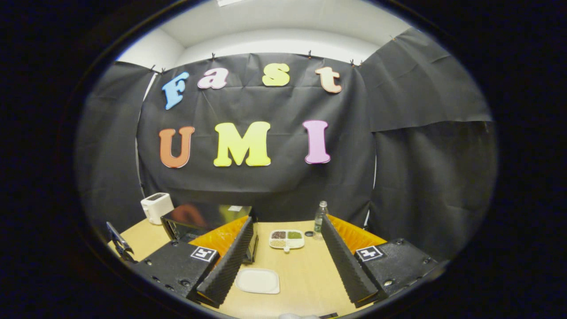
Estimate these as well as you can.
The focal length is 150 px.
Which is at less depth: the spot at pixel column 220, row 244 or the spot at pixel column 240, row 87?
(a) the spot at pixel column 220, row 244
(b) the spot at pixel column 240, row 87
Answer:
a
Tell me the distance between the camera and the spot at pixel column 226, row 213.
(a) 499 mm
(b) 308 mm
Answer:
a
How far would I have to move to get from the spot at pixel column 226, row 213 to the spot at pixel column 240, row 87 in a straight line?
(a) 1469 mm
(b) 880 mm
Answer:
b
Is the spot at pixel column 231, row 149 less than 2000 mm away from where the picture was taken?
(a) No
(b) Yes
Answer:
b
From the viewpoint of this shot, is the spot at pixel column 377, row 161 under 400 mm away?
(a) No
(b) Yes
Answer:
a
